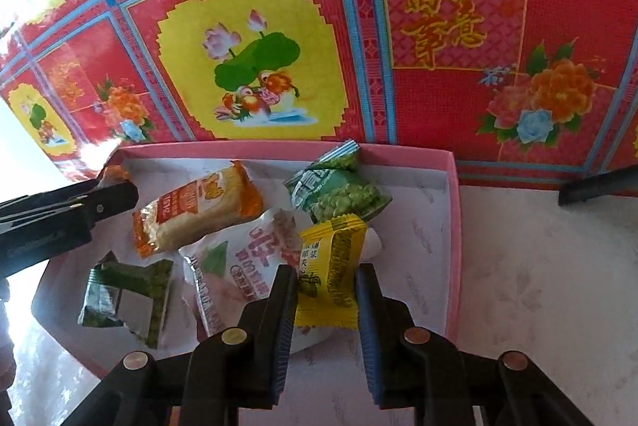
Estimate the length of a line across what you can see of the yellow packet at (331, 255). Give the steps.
Actual span ≈ 4.2 cm
Edge pixels: (327, 325), (334, 218)
Span in pixels = √((334 - 327)² + (325 - 218)²) = 107 px
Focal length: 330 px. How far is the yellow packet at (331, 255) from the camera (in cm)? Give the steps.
Depth = focal length · actual span / span in pixels = 330 · 4.2 / 107 = 13.0 cm
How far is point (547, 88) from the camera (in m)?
0.13
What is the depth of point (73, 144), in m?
0.27
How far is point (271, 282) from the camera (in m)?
0.14
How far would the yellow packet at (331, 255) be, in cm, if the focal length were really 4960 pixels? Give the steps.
Depth = focal length · actual span / span in pixels = 4960 · 4.2 / 107 = 194.7 cm
